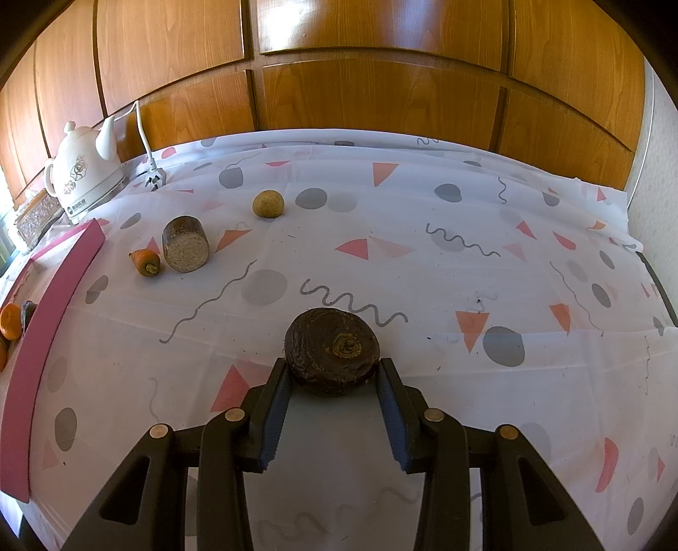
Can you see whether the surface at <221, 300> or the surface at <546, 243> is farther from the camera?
The surface at <546, 243>.
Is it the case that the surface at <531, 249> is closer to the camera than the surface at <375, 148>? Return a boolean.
True
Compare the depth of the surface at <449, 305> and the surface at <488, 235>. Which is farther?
The surface at <488, 235>.
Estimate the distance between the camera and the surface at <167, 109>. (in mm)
312 millimetres.
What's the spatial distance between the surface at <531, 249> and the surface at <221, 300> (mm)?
259 millimetres.
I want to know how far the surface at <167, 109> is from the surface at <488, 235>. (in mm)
536 millimetres.
